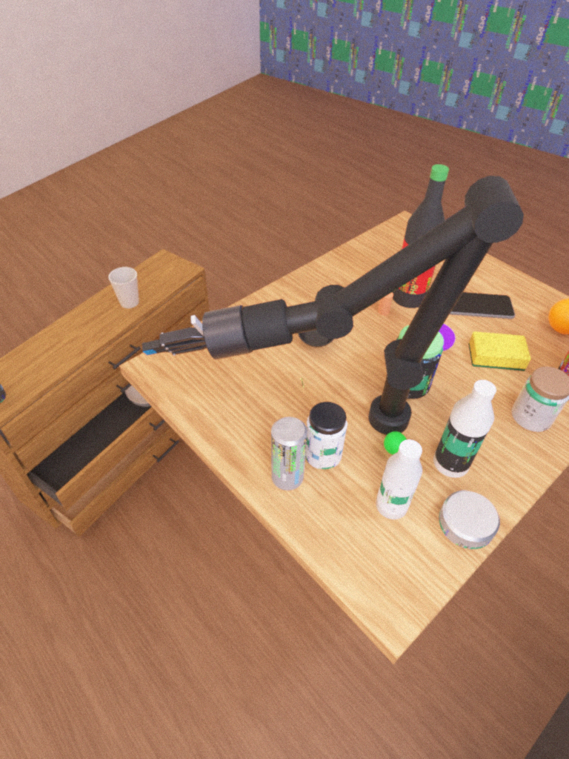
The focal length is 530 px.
estimated depth of the bottle at (399, 480): 75.3 centimeters
which nearer the sponge at (498, 351) vs the can at (288, 452): the can
distance the can at (288, 452) to the cylinder at (385, 305): 48.8 centimeters
depth margin pixel (557, 617) over the cylinder at (385, 305): 49.7 centimeters
measured depth of pixel (504, 367): 104.8 centimeters
less depth (pixel (399, 299) vs pixel (478, 436)): pixel (478, 436)
pixel (430, 355) depth estimate: 91.1 centimeters
